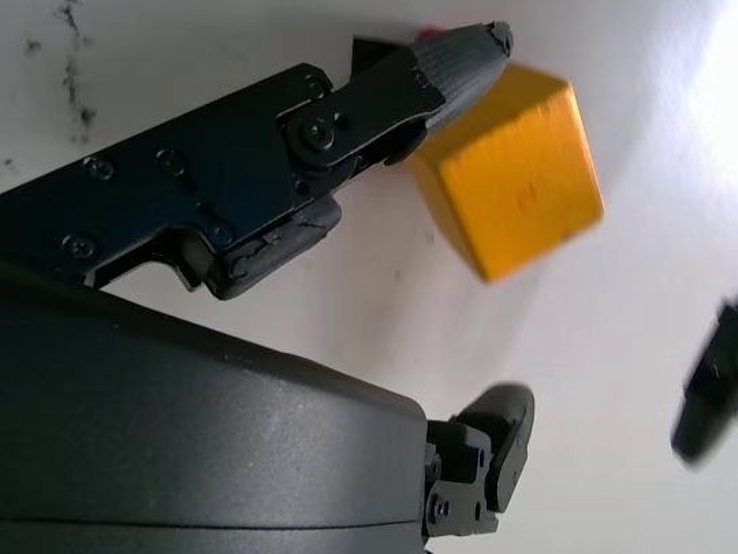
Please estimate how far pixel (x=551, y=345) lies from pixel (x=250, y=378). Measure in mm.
283

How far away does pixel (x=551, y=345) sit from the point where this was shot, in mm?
321

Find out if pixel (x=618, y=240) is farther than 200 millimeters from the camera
Yes

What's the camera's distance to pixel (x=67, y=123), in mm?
212

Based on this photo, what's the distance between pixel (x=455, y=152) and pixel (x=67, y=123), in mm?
157

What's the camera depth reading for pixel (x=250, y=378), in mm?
68

